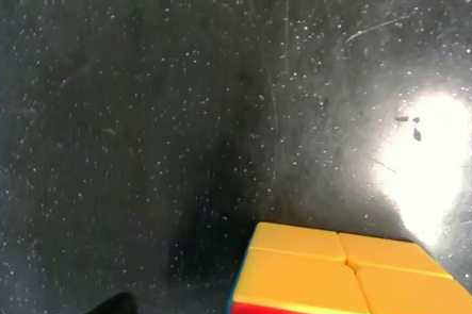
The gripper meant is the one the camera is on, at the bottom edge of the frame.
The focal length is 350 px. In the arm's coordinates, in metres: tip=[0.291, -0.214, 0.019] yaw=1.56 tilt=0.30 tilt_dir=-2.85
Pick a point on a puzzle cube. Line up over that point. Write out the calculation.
Puzzle cube: pixel (351, 282)
Where the gripper would land: (263, 301)
Offset right in the image ≈ 0.021 m
Offset up in the image ≈ 0.016 m
Image right, in the arm's axes = (cos(yaw), sin(yaw)) = (cos(1.56), sin(1.56)) = (0.011, 1.000)
Image up, in the arm's axes = (-sin(yaw), cos(yaw)) = (-1.000, 0.011)
Move = offset right · image right + offset up · image up = 0.021 · (0.011, 1.000) + 0.016 · (-1.000, 0.011) = (-0.016, 0.021) m
Goal = tip + move = (0.291, -0.214) + (-0.016, 0.021) = (0.275, -0.193) m
Distance to move = √((-0.016)² + 0.021²) = 0.026 m
Lined up to begin with (within 0.02 m)? 0.026 ≥ 0.02, so no
